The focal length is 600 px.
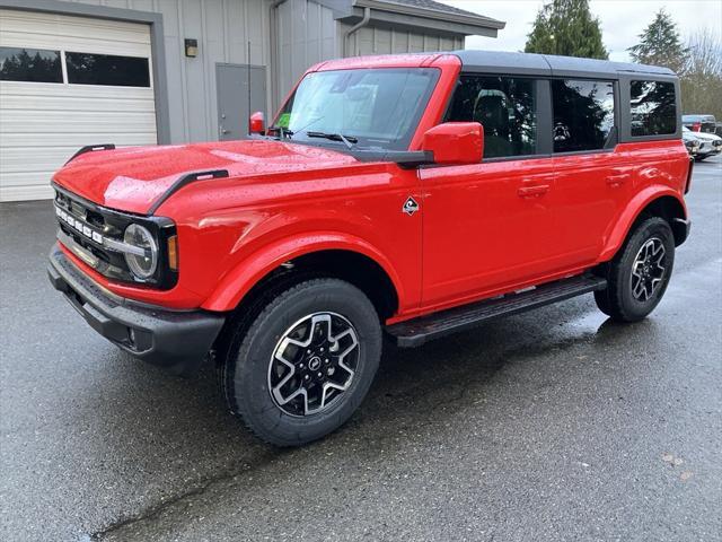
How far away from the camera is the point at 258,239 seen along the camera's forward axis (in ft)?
8.93

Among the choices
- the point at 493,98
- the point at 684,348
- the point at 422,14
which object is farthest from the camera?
the point at 422,14

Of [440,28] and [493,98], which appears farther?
[440,28]

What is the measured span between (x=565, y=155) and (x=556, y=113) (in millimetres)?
283

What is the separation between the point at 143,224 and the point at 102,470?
121 centimetres

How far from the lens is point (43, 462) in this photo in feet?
9.48

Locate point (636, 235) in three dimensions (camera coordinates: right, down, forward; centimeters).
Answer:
(214, -28, 470)

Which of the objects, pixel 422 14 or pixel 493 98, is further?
pixel 422 14

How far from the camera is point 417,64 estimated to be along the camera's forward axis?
3.60 meters

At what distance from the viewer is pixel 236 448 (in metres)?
3.06

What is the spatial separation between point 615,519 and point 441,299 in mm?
1490

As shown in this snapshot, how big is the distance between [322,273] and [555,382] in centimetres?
181

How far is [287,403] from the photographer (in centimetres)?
301

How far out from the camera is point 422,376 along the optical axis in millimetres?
3963

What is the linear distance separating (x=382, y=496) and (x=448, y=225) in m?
1.51

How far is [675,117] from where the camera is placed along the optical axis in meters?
4.93

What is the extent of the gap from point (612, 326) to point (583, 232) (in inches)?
43.6

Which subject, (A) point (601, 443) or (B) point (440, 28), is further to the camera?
(B) point (440, 28)

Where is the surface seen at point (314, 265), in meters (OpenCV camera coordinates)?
(-0.24, -0.03, 3.10)

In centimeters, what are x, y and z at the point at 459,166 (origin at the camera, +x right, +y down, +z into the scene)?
(56, -59, 343)

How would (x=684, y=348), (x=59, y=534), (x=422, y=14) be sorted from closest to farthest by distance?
(x=59, y=534)
(x=684, y=348)
(x=422, y=14)

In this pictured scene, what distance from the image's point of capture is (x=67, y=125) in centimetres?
994

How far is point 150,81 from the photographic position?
10492mm
